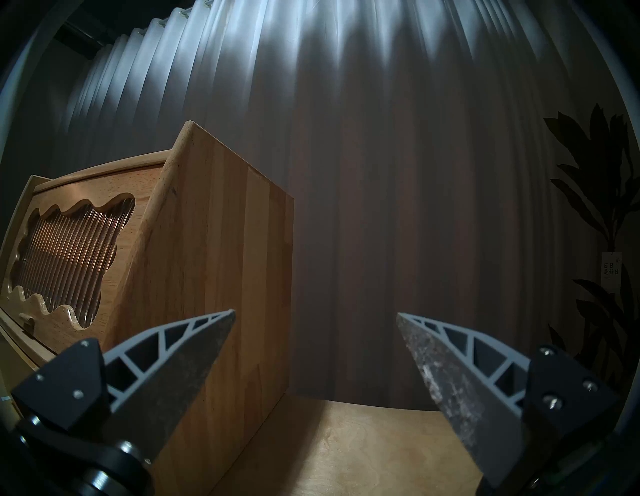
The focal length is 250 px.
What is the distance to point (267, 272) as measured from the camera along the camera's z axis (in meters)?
0.370

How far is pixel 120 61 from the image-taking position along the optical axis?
1.458 m

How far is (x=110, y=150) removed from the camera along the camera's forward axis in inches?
52.45

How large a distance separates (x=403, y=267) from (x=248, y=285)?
71.9 cm

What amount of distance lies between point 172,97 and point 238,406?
160.4cm

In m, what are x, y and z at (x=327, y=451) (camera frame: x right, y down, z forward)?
(0.015, 0.289, 0.305)

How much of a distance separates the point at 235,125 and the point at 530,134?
52.51 inches

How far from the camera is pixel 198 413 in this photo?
21.3 cm

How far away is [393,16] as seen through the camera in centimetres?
102.4

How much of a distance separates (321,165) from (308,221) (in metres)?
0.249

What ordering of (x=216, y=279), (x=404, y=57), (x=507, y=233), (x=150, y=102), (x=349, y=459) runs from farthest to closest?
(x=150, y=102) > (x=404, y=57) > (x=507, y=233) > (x=349, y=459) > (x=216, y=279)

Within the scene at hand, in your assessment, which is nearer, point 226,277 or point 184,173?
point 184,173

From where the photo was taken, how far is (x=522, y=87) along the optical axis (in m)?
0.862

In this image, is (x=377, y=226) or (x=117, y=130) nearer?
(x=377, y=226)

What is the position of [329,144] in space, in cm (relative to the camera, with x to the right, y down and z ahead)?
(5.6, -44.3, 103.9)

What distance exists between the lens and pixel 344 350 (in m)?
0.921

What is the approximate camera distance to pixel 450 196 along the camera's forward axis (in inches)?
34.99

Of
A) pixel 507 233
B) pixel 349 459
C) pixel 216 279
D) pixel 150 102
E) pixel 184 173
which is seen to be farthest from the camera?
pixel 150 102

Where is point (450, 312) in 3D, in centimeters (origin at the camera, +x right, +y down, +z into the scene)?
(49.1, 24.4, 85.3)

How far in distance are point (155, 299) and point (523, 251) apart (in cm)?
111.2

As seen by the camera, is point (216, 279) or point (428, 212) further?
point (428, 212)

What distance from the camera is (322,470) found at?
269 mm

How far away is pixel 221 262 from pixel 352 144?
35.95 inches
